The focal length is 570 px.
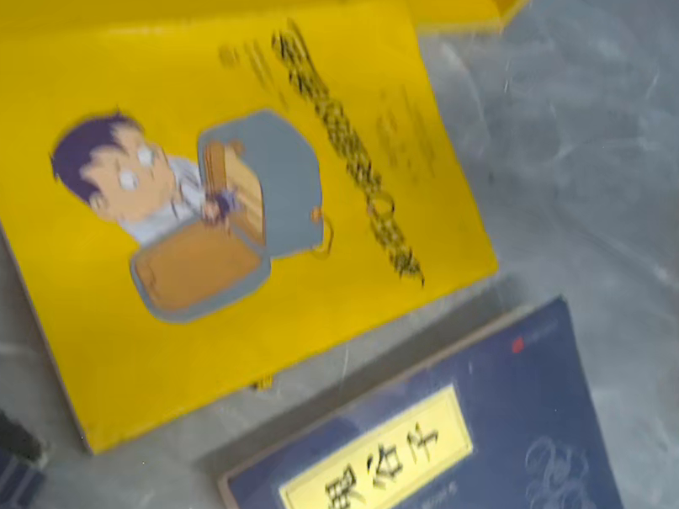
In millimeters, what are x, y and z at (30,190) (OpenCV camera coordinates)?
(-108, -20, 206)

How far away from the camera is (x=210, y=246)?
23.0 cm

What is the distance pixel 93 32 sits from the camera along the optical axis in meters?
0.235

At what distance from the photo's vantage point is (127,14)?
0.844 ft

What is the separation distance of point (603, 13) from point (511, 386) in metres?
0.332

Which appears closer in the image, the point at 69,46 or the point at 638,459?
the point at 69,46

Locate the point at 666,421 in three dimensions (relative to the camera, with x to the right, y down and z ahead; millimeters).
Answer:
(202, 97, 333)

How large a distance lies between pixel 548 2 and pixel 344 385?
326 mm

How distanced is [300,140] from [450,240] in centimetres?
8.8

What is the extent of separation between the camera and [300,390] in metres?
0.240

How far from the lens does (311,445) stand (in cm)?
21.6

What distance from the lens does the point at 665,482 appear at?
1.034 feet

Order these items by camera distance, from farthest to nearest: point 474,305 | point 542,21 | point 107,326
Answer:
point 542,21, point 474,305, point 107,326

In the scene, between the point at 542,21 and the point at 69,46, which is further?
the point at 542,21

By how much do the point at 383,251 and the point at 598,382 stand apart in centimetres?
15.8

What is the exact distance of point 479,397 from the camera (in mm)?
257

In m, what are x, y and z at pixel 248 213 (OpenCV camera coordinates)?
(-0.038, -0.015, 0.242)

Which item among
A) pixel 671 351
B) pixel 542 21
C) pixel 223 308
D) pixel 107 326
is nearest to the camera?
pixel 107 326

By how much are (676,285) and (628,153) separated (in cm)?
9.5

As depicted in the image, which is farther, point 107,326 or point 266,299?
point 266,299

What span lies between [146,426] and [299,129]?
0.139m

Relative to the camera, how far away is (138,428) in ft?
0.639

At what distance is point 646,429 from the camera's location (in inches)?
12.75
